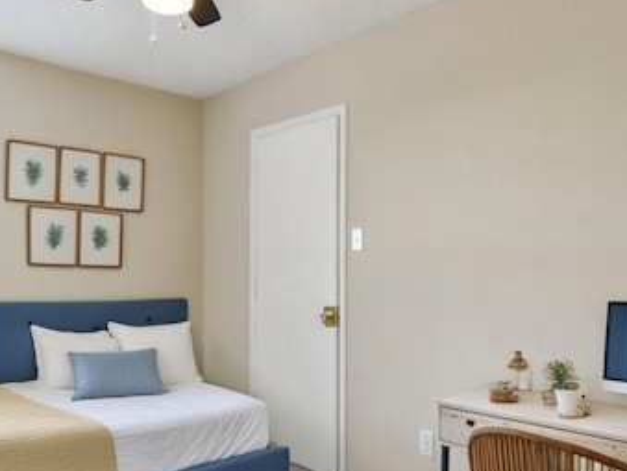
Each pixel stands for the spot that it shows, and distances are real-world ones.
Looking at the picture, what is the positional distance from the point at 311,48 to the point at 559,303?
2017 mm

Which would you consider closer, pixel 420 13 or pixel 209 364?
pixel 420 13

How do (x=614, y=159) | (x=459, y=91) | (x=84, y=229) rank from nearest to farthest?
(x=614, y=159)
(x=459, y=91)
(x=84, y=229)

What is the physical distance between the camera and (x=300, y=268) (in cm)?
379

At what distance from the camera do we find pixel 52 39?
130 inches

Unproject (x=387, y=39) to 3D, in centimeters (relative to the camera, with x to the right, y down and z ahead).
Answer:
(38, -108, 339)

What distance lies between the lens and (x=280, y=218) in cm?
392

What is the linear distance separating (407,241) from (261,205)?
1.18 meters

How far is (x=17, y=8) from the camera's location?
289 cm

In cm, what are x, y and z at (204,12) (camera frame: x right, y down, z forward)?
(-46, -93, 245)

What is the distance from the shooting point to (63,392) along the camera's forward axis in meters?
3.20

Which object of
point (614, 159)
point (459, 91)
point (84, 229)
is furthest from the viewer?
point (84, 229)

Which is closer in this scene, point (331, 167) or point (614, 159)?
point (614, 159)

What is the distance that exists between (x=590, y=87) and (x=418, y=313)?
1.30m

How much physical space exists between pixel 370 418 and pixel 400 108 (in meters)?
1.73

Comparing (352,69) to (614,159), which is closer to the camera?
(614,159)

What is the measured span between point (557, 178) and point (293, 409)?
2.09m

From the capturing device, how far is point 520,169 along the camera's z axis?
9.49 feet

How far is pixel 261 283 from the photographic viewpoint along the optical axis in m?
4.04

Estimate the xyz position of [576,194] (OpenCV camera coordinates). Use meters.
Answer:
(1.09, -0.17, 2.72)

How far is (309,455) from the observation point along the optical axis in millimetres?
3726

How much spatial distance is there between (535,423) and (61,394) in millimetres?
2372

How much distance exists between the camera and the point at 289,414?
384cm
